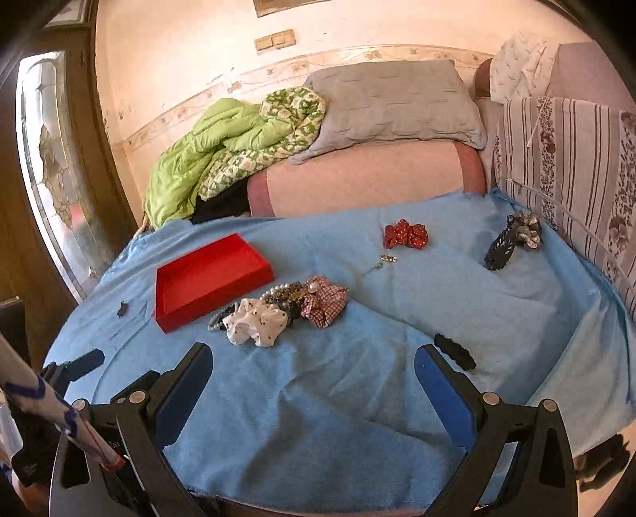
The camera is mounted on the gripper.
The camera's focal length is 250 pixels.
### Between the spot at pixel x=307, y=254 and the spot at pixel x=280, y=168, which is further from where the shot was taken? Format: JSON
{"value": "spot at pixel x=280, y=168"}

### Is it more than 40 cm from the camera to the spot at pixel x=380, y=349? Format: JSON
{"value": false}

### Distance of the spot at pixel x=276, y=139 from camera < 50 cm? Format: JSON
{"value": false}

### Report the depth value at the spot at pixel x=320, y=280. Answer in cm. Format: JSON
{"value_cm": 37.9}

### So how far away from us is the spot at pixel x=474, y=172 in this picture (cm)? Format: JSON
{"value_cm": 61.0}

